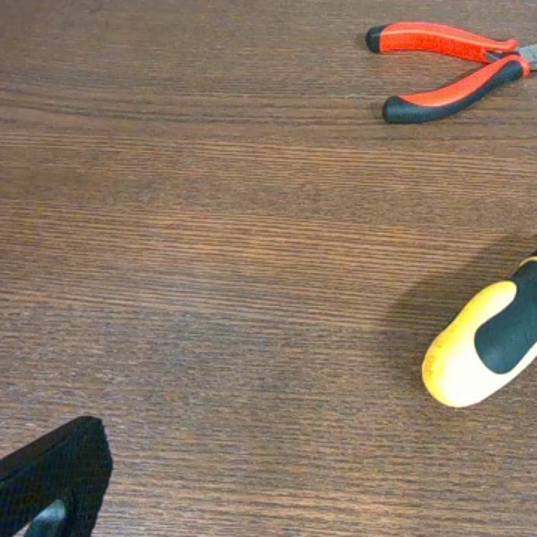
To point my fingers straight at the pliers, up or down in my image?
up

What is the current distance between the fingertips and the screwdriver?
8.7 centimeters

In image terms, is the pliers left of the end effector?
nope

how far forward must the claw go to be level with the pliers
20.4 centimeters

